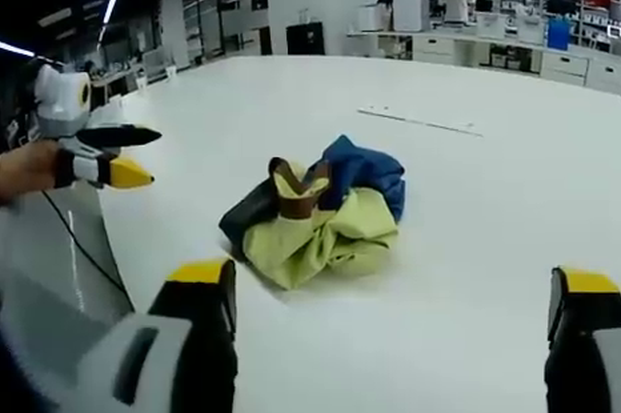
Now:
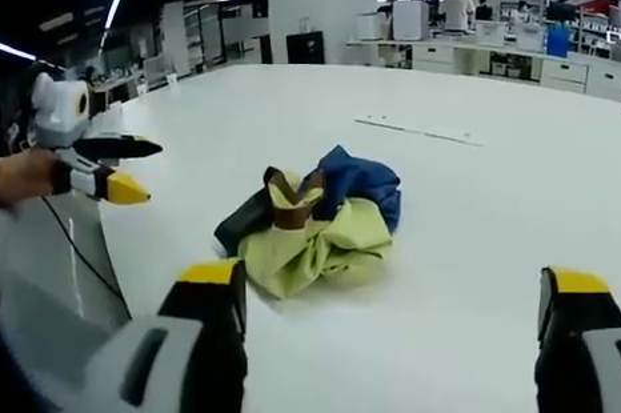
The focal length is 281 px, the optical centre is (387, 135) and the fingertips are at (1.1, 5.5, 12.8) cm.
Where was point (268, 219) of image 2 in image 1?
[274, 209]
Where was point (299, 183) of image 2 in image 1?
[303, 173]
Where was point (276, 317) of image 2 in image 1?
[281, 307]
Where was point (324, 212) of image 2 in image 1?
[330, 202]
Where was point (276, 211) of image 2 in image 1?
[281, 200]
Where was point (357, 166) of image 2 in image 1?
[362, 156]
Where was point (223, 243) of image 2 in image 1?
[227, 234]
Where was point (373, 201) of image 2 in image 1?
[379, 191]
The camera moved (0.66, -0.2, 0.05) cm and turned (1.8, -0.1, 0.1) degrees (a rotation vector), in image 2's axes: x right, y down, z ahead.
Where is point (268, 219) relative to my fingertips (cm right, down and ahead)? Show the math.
Match in image 1: (274, 209)
Lens distortion: too large to triangulate
Depth ≈ 27.3 cm
Right of the camera ≈ -12.8 cm
Down from the camera ≈ 9.0 cm
From the fingertips = (right, down, depth) − fingertips = (-12.8, 9.0, 27.3) − (1.1, 5.5, 12.8) = (-13.9, 3.5, 14.5) cm
Between the fingers? no
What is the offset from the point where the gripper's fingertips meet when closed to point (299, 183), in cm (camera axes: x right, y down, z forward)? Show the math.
Match in image 1: (303, 173)
Lens distortion: small
Corrected for the turn = (303, 173) rotated by (-1.8, 0.1, -0.1) degrees = (303, 182)
Disparity in x = 303 − 299 = 4 px, too small to triangulate
Depth ≈ 35.3 cm
Right of the camera ≈ -11.6 cm
Down from the camera ≈ 6.3 cm
From the fingertips = (right, down, depth) − fingertips = (-11.6, 6.3, 35.3) − (1.1, 5.5, 12.8) = (-12.7, 0.8, 22.5) cm
Between the fingers? no
